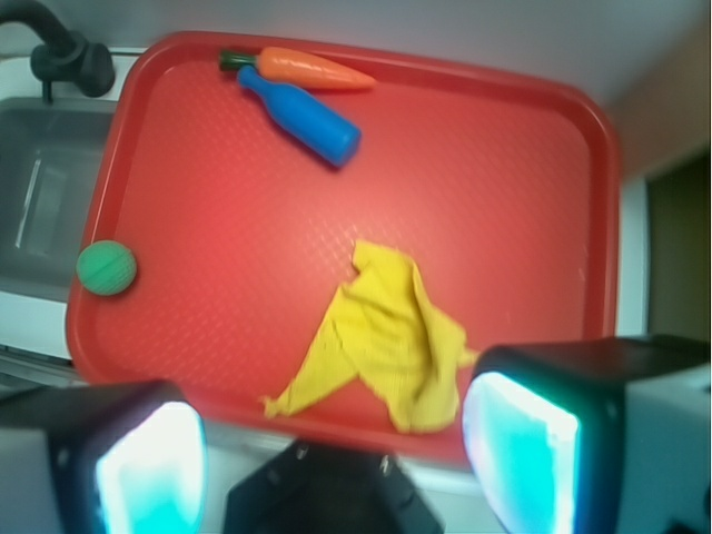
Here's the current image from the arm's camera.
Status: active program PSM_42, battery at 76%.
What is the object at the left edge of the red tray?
A green ball
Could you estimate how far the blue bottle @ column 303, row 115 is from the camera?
27 cm
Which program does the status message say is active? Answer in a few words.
PSM_42
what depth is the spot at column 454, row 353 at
23 cm
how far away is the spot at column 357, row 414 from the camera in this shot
26 cm
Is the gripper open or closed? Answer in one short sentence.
The gripper is open.
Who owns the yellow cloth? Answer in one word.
Unknown
